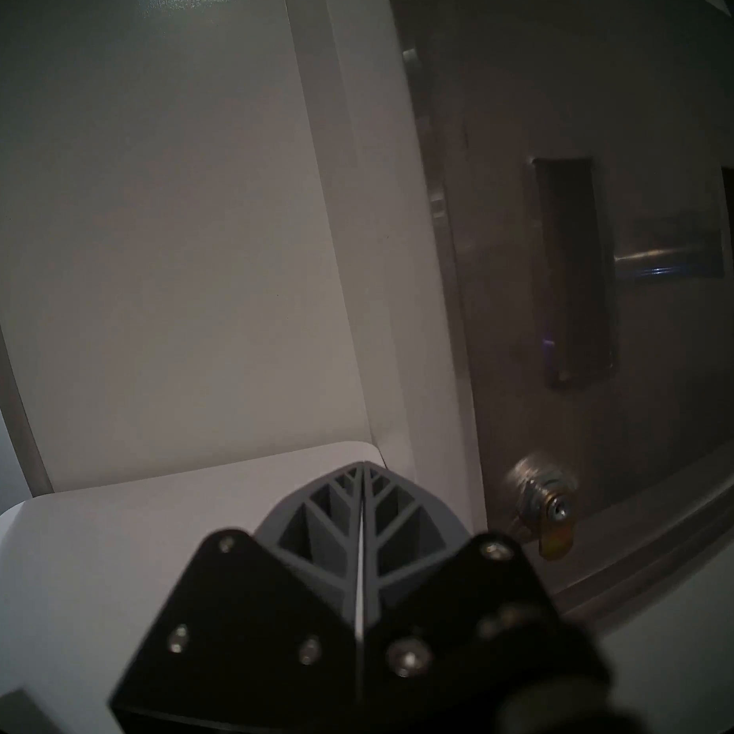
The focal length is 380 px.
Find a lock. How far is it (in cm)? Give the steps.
Pixel: (544, 487)
Edges: (538, 540), (543, 453)
Span in pixels = sqrt((543 - 538)**2 + (540 - 453)**2) = 87 px
Real span ~ 3.6 cm
Depth = focal length * real span / span in pixels = 380 * 3.6 / 87 = 15.7 cm
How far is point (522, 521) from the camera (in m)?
0.15
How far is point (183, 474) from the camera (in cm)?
45.7
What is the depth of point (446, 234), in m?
0.12
